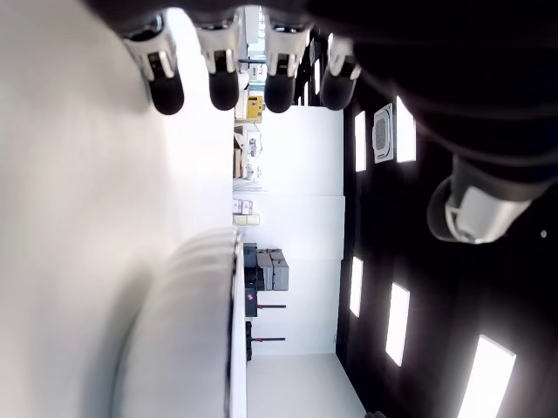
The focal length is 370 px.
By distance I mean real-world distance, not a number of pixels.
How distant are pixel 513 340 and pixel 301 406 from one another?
7.674ft

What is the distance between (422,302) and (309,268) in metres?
1.43

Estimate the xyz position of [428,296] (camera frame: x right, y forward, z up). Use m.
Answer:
(1.136, 2.504, -0.645)

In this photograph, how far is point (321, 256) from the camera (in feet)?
12.52

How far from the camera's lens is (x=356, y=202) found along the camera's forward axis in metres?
3.76

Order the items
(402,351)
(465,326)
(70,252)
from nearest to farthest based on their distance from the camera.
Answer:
(70,252) → (465,326) → (402,351)

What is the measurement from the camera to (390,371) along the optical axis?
286.8 centimetres

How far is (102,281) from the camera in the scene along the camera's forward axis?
8.3 cm

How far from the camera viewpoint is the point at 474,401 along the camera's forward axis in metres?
1.68

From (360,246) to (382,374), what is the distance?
1338 millimetres

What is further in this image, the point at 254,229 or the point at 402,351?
the point at 254,229

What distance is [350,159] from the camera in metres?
3.73

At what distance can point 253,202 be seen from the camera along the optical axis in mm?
3787

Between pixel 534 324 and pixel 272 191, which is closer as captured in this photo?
pixel 534 324

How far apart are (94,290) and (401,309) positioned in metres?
3.08

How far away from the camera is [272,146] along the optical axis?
367.3cm

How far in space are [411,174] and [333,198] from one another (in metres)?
1.07

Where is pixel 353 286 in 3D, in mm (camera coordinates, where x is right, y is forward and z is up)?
(796, 3702, -796)

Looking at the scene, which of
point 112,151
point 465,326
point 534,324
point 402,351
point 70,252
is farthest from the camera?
point 402,351

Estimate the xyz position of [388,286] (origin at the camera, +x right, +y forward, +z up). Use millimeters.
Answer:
(985, 3080, -676)

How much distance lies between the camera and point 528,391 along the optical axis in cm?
133.5

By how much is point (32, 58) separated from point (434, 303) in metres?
2.74
